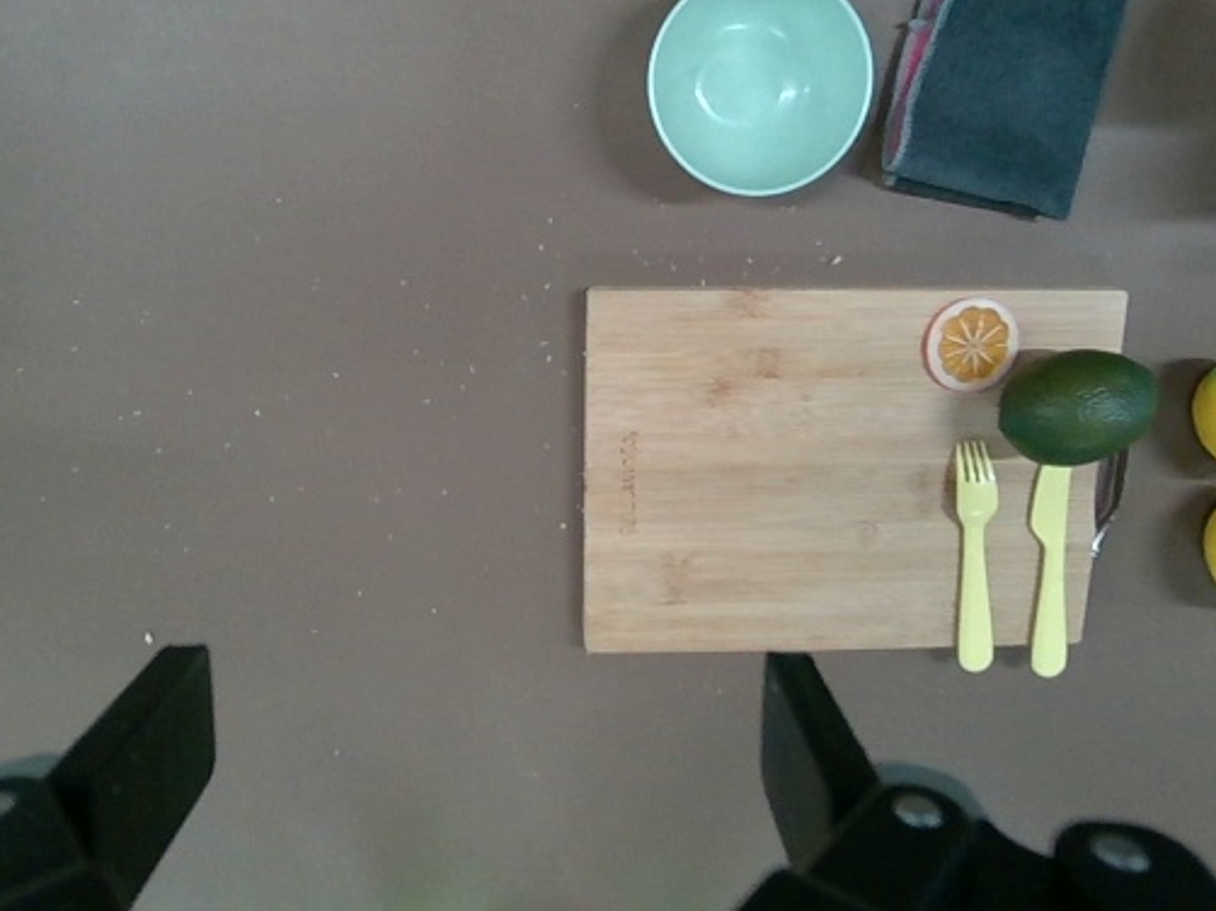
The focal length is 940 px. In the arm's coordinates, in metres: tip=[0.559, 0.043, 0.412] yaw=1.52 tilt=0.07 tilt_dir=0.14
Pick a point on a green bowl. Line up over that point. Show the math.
Green bowl: pixel (759, 61)
Where the gripper would land: (524, 307)
Gap right in the image: about 0.134 m
Gap up in the image: about 0.142 m
Image right, in the arm's axes = (cos(yaw), sin(yaw)) = (cos(1.52), sin(1.52)) = (0.051, 0.999)
Image up, in the arm's axes = (-sin(yaw), cos(yaw)) = (-0.999, 0.051)
Move = gap right * image right + gap up * image up = 0.134 * (0.051, 0.999) + 0.142 * (-0.999, 0.051) = (-0.135, 0.141) m
Target = tip + move = (0.559, 0.043) + (-0.135, 0.141) = (0.424, 0.184) m
Length of the move = sqrt((-0.135)^2 + 0.141^2) = 0.195 m
Lined up to begin with (within 0.02 m)? 0.195 >= 0.02, so no
